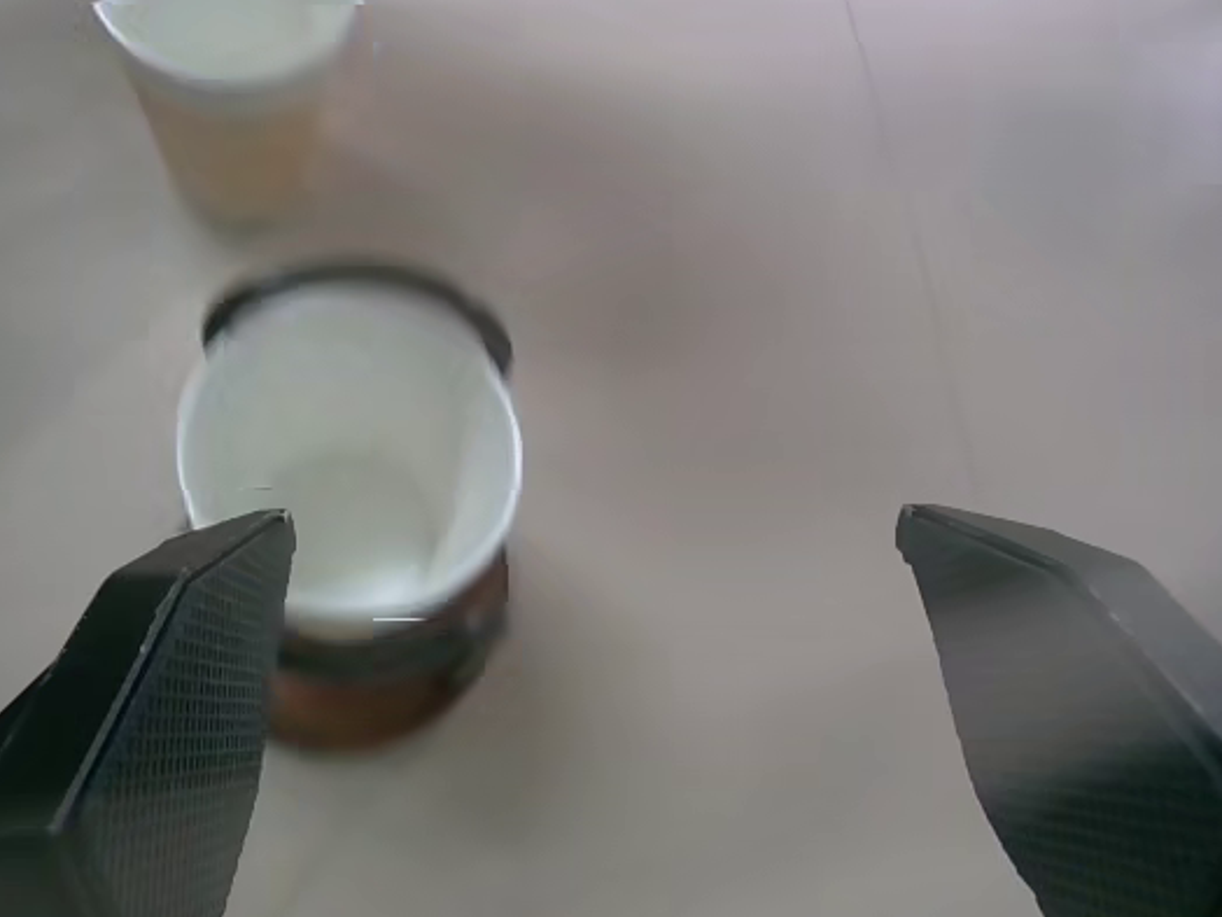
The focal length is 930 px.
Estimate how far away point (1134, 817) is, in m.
0.065
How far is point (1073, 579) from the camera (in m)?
0.073
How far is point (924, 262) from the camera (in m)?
0.403
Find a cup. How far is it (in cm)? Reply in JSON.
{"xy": [229, 10], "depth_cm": 29.1}
